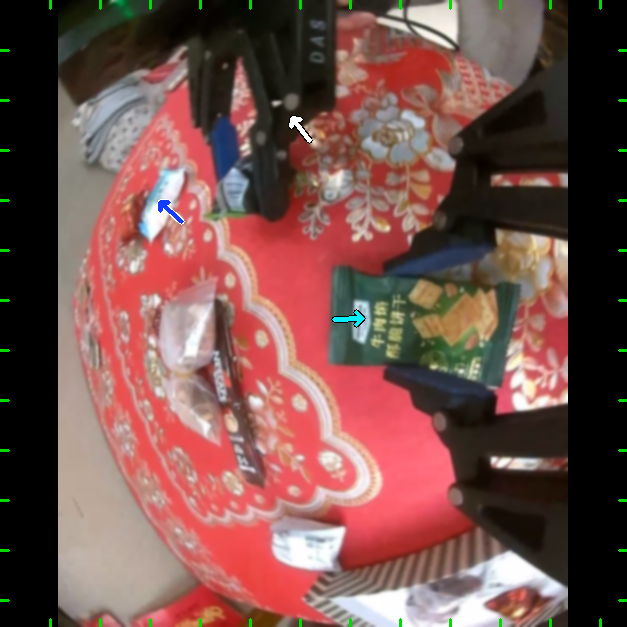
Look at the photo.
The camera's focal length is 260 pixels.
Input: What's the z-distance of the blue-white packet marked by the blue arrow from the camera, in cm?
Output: 21.2 centimetres.
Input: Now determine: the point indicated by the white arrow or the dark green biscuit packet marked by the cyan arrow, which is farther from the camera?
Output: The dark green biscuit packet marked by the cyan arrow.
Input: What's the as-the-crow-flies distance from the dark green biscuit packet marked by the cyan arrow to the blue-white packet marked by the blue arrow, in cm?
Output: 23.2 centimetres.
